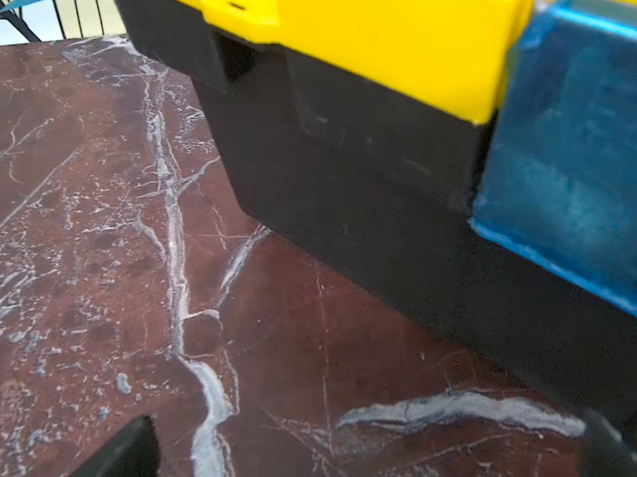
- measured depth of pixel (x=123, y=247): 24.7 cm.
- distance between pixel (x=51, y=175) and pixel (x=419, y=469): 26.4 cm.
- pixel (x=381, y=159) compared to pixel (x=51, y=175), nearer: Pixel (x=381, y=159).
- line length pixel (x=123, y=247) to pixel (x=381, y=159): 18.4 cm.
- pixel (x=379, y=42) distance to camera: 8.6 cm.
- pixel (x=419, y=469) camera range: 17.0 cm.
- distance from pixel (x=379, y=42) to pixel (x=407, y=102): 1.3 cm.
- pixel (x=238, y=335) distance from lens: 21.0 cm.
